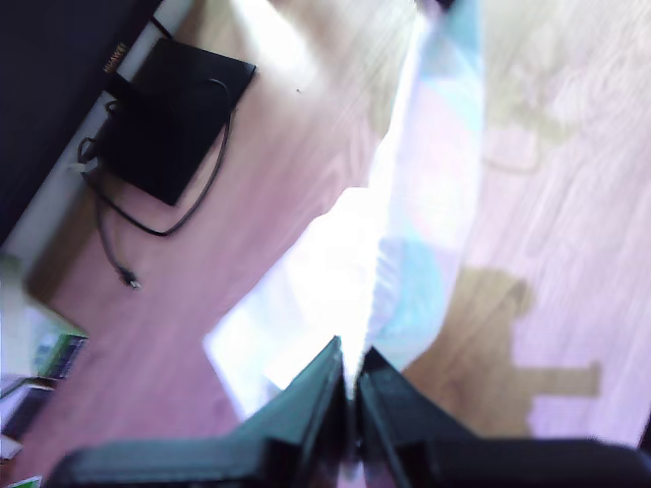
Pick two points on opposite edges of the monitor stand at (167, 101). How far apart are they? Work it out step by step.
True size ≈ 18.1 cm
Opposite edges: (122, 179), (199, 49)
Size in the image = √((199 - 122)² + (179 - 49)²) = 151 px
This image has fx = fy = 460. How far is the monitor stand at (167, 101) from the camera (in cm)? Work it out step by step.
Distance from the camera = focal length × true size / size in the image = 460 × 18.1 / 151 = 55.1 cm
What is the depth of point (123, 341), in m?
0.463
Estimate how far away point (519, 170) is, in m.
0.360
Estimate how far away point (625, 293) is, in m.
0.306
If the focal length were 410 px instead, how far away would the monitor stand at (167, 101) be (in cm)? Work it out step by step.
Distance from the camera = focal length × true size / size in the image = 410 × 18.1 / 151 = 49.1 cm
